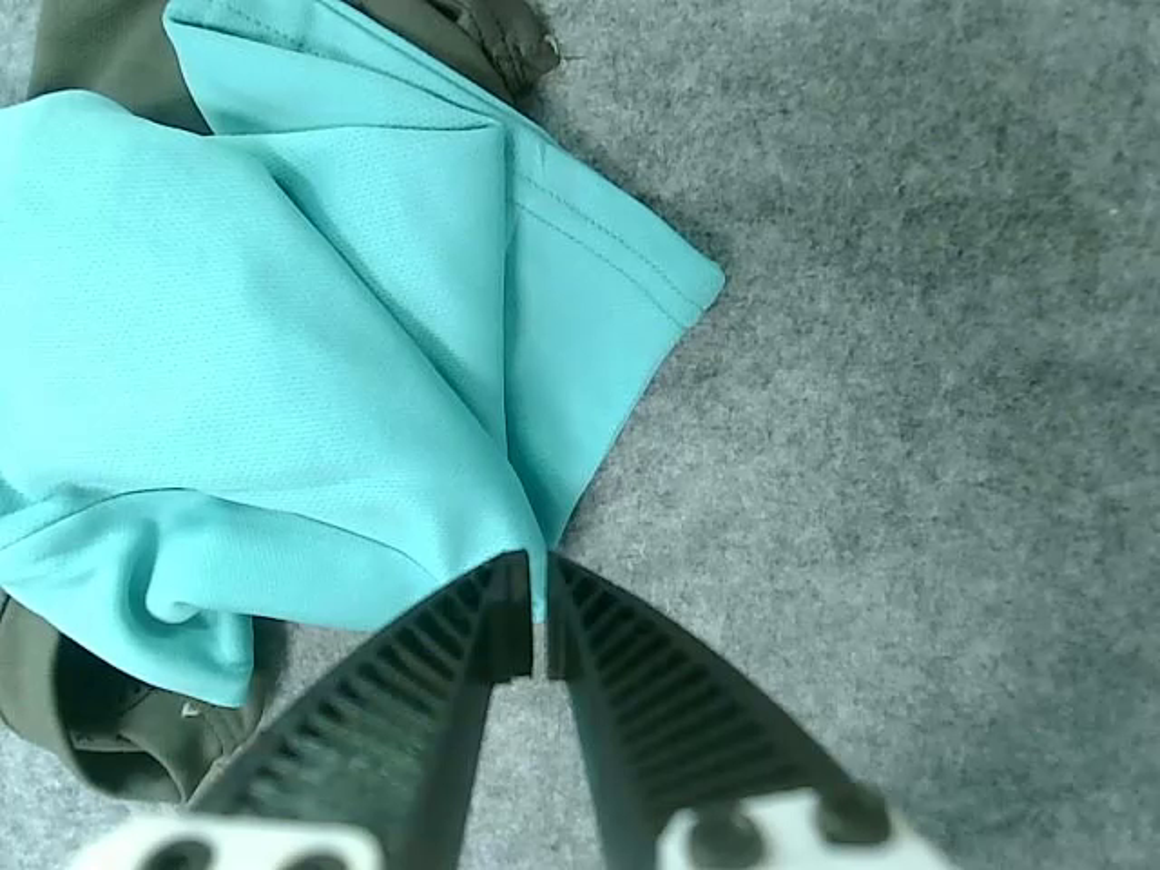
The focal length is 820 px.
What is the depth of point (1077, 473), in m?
0.189
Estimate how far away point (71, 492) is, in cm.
16.7
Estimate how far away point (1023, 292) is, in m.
0.183
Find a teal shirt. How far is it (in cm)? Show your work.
Position in the image: (332, 348)
Edges: (109, 660), (435, 61)
Size in the image = sqrt((435 - 109)^2 + (660 - 61)^2) = 682 px
Actual size: about 13.6 cm
Distance = focal length * actual size / size in the image = 820 * 13.6 / 682 = 16.4 cm
